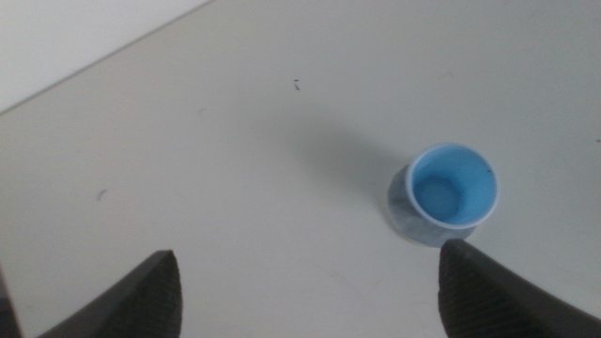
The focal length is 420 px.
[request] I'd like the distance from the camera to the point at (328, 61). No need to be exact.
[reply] Roughly 0.49 m.
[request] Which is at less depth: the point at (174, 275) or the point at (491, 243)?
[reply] That's the point at (174, 275).
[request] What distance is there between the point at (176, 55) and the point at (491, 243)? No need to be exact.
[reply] My estimate is 0.40 m.
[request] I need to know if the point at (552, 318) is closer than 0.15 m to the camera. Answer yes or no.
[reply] Yes
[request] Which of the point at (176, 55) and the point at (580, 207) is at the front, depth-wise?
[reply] The point at (580, 207) is nearer.
